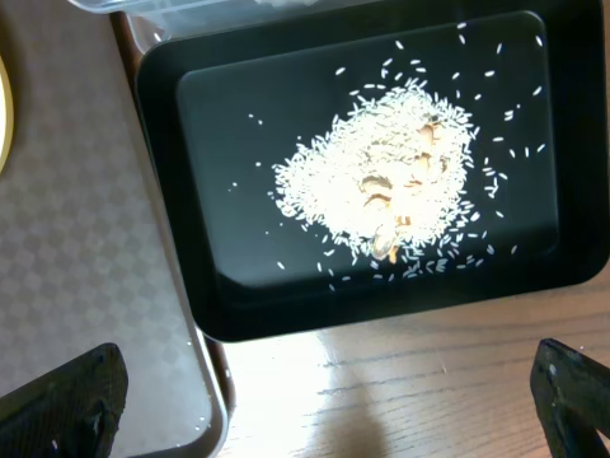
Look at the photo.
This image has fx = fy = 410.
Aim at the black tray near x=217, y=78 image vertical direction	up
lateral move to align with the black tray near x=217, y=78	left: 7 centimeters
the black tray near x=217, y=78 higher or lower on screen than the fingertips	higher
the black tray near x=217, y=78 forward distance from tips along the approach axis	22 centimeters
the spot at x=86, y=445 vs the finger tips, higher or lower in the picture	lower
